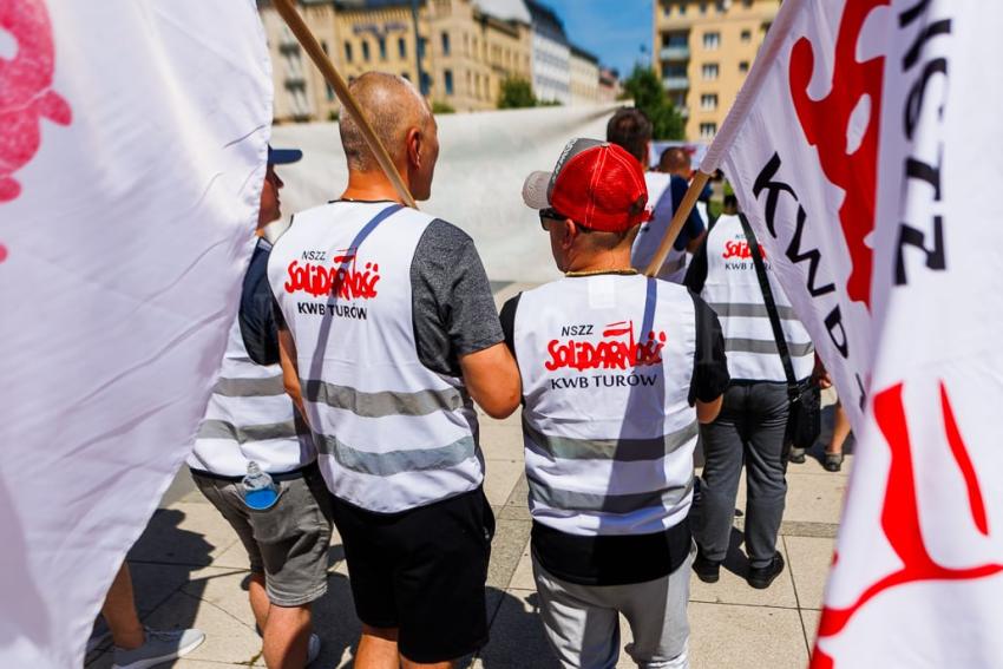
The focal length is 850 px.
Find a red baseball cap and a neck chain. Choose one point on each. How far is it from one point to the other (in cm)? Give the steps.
Red baseball cap: at (591, 187), depth: about 172.1 cm
Neck chain: at (602, 271), depth: about 176.5 cm
Gap across the image: about 17.1 cm
Depth gap = 176.5 - 172.1 = 4.4 cm
Distance = sqrt(gap across the image^2 + depth gap^2) = sqrt(17.1^2 + 4.4^2) = 17.7 cm
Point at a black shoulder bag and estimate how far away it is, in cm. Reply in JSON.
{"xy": [795, 388], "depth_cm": 252.5}
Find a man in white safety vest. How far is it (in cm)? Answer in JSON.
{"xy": [746, 405], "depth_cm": 269.4}
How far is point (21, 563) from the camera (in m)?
1.193
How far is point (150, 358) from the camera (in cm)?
127.6
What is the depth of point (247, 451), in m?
2.173
